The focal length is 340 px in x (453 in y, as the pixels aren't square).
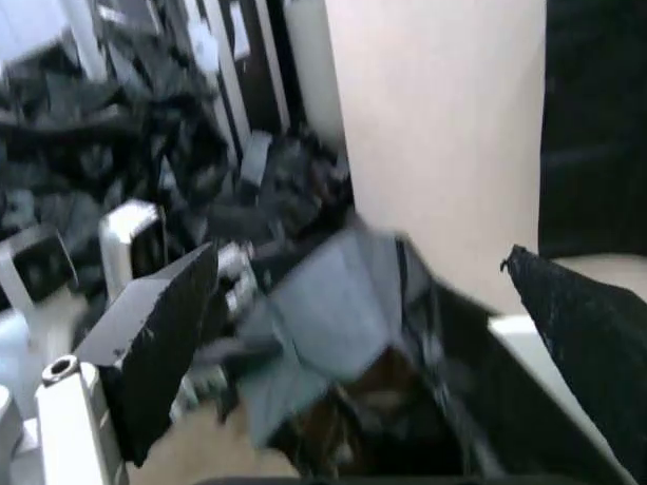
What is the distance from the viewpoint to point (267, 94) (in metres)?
1.144

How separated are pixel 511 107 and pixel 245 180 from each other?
70.3 centimetres

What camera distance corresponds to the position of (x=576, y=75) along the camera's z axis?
13.81 inches

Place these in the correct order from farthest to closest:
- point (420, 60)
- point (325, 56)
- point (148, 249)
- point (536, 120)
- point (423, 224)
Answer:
point (325, 56) > point (423, 224) > point (420, 60) > point (536, 120) > point (148, 249)

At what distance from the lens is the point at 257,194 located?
96.9 centimetres

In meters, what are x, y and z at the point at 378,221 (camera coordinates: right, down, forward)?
(0.136, -0.038, 0.851)

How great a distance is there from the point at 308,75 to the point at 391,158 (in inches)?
23.55

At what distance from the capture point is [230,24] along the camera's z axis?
39.92 inches

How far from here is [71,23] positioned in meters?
0.930

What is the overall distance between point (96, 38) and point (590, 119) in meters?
1.127

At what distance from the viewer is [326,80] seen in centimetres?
119.7

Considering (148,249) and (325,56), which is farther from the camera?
(325,56)

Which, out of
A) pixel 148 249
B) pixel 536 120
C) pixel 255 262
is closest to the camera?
pixel 148 249

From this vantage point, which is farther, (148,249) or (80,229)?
(80,229)

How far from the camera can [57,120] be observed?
770 millimetres

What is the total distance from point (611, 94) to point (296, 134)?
31.73 inches

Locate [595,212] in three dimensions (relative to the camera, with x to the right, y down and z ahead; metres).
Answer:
(0.320, -0.026, 0.396)

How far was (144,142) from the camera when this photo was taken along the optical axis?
85.2cm

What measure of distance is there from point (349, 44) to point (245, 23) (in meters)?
0.487

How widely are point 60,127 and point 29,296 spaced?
0.601 m

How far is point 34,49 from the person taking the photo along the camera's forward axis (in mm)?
901

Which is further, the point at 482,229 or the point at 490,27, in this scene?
the point at 482,229

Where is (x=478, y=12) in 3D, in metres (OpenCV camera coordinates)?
(0.217, -0.241, 0.476)
